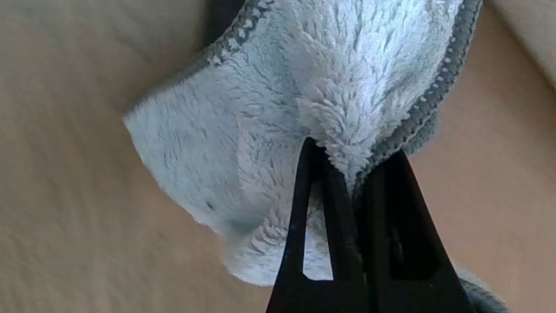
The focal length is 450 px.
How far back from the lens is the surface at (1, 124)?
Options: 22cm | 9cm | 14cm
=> 22cm
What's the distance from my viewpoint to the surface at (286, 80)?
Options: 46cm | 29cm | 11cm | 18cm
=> 11cm
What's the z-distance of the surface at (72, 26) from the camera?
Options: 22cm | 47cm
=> 22cm
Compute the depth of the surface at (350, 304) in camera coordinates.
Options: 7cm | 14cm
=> 7cm
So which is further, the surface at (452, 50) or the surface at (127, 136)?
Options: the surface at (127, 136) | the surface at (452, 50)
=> the surface at (127, 136)
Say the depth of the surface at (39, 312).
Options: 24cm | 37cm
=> 24cm
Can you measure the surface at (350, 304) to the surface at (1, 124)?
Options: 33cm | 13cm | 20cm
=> 20cm
